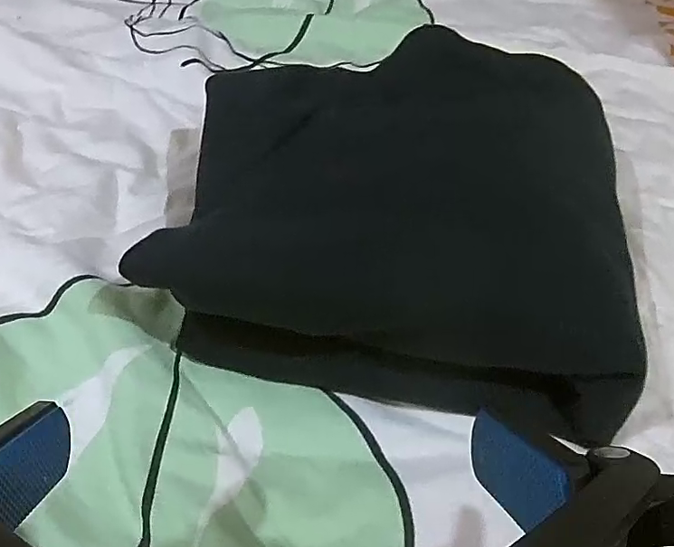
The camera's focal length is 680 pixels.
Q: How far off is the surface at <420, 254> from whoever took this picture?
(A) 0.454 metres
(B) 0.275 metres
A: (B)
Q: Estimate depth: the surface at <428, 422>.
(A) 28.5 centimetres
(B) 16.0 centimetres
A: (A)
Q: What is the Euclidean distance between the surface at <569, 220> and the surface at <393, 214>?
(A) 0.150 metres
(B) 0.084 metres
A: (B)
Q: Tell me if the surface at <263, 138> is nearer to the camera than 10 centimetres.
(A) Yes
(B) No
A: (B)
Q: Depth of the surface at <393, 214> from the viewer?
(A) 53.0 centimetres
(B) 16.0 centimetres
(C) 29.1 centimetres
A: (C)
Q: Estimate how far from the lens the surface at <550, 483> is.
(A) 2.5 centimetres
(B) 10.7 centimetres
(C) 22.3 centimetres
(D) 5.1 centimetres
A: (B)
